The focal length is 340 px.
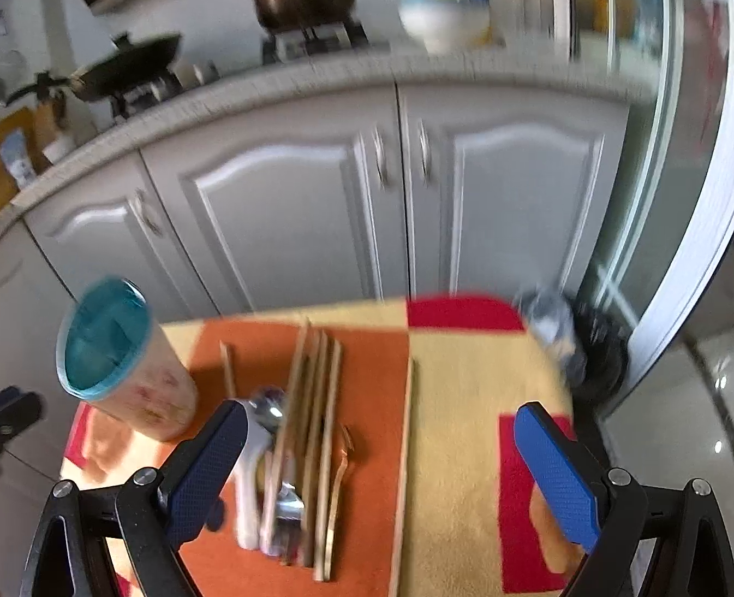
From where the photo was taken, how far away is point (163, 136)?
42.9cm

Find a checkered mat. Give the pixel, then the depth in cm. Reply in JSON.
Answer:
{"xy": [470, 415], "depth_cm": 28.0}

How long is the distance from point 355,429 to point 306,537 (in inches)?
4.27

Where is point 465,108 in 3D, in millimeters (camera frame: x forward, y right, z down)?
(443, 149, -294)

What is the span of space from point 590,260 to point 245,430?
89.0cm

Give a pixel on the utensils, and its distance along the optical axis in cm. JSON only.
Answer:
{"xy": [294, 448], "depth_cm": 27.0}

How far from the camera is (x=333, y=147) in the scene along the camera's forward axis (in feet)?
1.605

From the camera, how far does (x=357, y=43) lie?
588 mm

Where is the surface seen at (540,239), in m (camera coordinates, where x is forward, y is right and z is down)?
(0.629, 0.360, -0.126)

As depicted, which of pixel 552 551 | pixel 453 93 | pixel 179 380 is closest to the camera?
pixel 552 551

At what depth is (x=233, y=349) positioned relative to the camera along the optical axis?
1.210 feet

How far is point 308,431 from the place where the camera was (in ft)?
0.945

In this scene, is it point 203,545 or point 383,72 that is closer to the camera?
point 203,545

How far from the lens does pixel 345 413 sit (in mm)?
299

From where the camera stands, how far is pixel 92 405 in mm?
212

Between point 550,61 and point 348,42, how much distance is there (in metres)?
0.443

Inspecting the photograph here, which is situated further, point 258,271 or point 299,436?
point 258,271

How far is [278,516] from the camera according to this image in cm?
22.9

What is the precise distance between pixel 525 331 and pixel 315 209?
39.7cm
